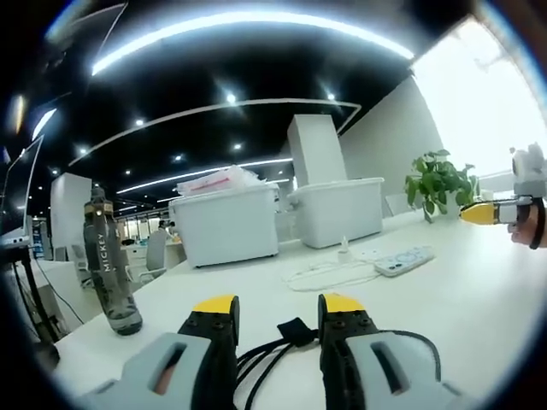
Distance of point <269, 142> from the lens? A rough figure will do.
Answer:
4.4 m.
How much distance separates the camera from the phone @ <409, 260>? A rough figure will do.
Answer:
0.3 m.
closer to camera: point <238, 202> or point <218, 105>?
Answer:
Point <238, 202>.
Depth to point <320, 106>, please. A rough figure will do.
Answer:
3.2 m.
